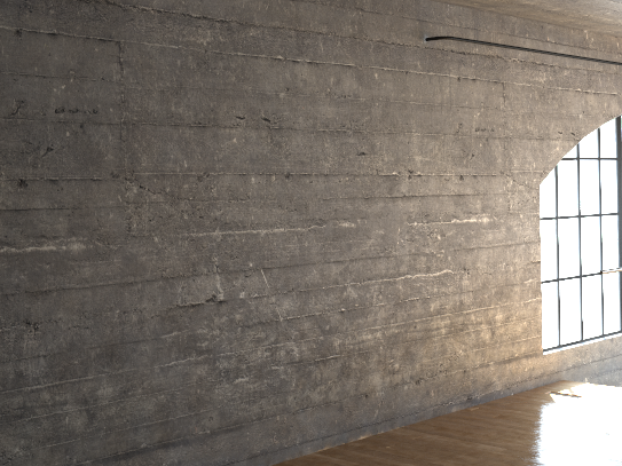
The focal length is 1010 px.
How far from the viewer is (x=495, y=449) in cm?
537

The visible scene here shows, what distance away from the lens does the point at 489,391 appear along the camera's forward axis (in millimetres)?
6530

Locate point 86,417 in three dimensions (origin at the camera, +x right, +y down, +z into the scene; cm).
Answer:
(-96, 79, 441)

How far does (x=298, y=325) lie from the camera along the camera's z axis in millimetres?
5302

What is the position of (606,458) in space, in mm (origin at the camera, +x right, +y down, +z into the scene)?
(1495, 1138, 5136)

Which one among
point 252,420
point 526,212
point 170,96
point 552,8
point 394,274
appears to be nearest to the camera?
point 170,96

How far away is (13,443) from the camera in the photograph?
4.18 metres

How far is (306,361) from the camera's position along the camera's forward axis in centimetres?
535

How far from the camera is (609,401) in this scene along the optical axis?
6445 millimetres

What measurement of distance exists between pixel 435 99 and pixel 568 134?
1554mm

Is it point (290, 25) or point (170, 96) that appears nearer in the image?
point (170, 96)

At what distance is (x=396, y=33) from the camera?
5821mm

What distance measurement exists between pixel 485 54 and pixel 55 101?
10.3 ft

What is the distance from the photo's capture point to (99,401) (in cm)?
446

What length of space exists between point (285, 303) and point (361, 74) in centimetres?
137

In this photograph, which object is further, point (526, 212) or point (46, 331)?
point (526, 212)

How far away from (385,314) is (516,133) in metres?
1.74

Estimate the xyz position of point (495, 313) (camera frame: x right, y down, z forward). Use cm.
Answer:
(120, 52, 657)

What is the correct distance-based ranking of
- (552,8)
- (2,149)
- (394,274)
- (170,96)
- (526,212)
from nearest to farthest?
1. (2,149)
2. (170,96)
3. (394,274)
4. (552,8)
5. (526,212)

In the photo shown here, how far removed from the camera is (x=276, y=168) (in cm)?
517

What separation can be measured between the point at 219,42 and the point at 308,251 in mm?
1199

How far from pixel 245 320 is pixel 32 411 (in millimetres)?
1189

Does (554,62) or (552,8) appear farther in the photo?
(554,62)
